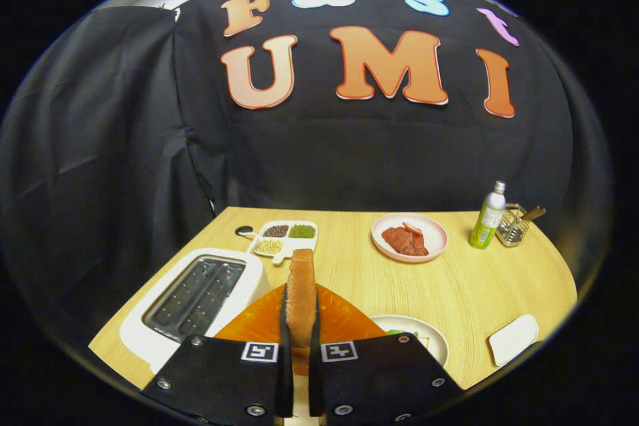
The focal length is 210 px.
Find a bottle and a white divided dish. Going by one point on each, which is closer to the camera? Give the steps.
Bottle: pixel (480, 236), depth: about 40.3 cm
White divided dish: pixel (291, 243), depth: about 52.5 cm
Comparison: 40.3 < 52.5
Answer: bottle
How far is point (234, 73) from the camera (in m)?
0.691
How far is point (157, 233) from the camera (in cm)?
75.2
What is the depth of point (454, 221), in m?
0.559
